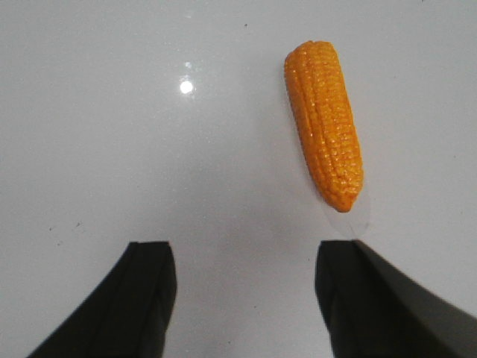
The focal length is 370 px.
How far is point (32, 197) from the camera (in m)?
0.313
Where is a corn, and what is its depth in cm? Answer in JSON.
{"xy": [314, 76], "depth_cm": 27.8}
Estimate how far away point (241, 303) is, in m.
0.275
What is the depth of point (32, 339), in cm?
27.9
